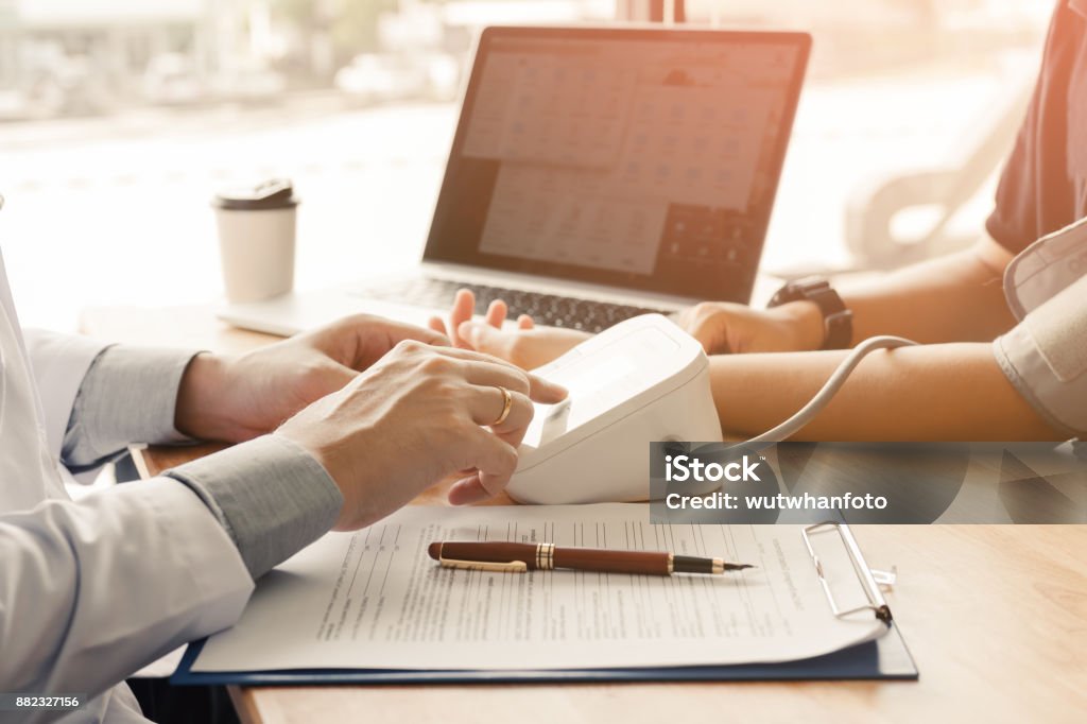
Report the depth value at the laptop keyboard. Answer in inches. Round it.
It's roughly 44in from the lens.
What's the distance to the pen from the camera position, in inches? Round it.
Roughly 28in.
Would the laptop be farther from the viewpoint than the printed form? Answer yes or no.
Yes
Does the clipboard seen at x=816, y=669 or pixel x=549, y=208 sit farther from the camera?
Pixel x=549, y=208 is the more distant one.
